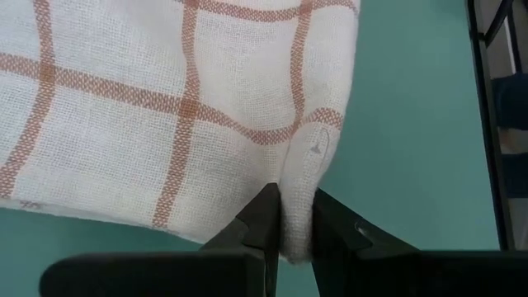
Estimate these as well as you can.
fingertip offset to the strip at [17, 159] - Left: 11 centimetres, up: 2 centimetres, forward: 0 centimetres.
gripper-frame in-plane TCP move to the cloth at [173, 98] - Left: 5 centimetres, up: 4 centimetres.
